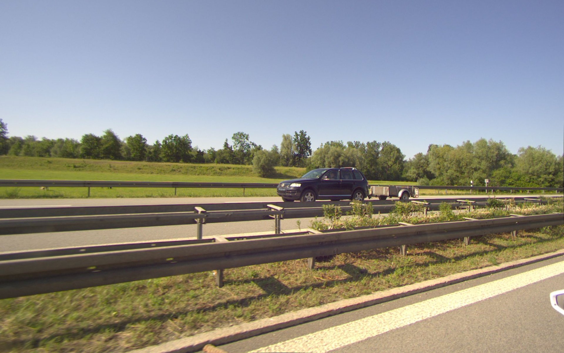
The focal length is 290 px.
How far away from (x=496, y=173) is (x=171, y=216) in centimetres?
9543

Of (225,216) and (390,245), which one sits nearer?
(225,216)

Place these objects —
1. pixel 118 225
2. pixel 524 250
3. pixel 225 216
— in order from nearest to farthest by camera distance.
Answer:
pixel 118 225
pixel 225 216
pixel 524 250

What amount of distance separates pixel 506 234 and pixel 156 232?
8.07 m

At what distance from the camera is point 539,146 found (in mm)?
76153

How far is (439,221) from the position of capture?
503 cm

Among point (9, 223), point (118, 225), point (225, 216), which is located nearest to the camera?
point (9, 223)

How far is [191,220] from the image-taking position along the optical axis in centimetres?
431

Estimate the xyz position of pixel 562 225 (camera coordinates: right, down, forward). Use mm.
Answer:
(8136, 1312, 8469)

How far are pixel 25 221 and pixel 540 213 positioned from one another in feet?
32.5

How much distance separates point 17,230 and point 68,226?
516mm

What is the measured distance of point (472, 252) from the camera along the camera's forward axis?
5362 millimetres

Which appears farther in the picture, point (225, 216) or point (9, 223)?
point (225, 216)

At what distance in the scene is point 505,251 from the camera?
18.4 ft

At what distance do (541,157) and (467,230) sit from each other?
301 ft

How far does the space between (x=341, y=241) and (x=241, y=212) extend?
1.61m

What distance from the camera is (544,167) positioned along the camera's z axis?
242 ft

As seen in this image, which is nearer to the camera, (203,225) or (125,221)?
(125,221)

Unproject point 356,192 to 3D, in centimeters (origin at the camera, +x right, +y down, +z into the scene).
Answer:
(345, 65, 1382)

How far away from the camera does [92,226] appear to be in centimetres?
397

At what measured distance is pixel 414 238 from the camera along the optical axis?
474 centimetres

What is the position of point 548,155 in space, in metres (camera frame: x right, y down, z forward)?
(66.97, -5.53, 73.26)

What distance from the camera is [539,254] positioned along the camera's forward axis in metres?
5.72
